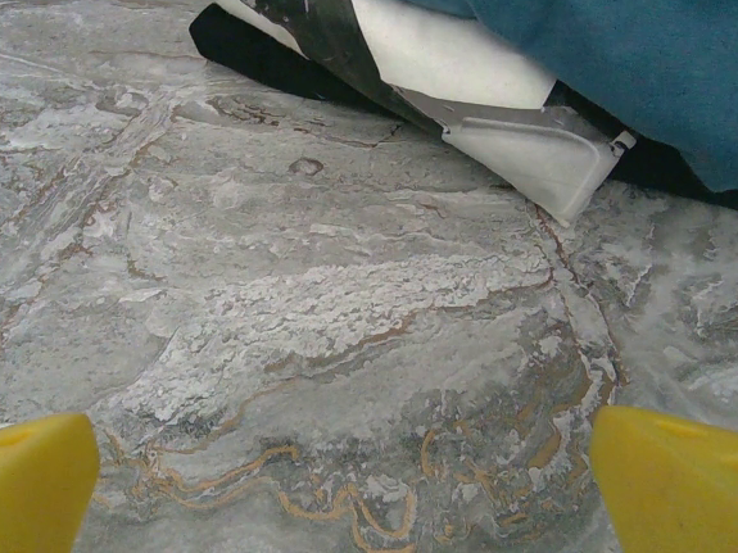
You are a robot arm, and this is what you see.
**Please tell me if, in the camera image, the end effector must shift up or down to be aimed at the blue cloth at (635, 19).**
up

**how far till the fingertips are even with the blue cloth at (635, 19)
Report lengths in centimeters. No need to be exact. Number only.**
9

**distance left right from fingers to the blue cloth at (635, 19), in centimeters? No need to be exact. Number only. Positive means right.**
9

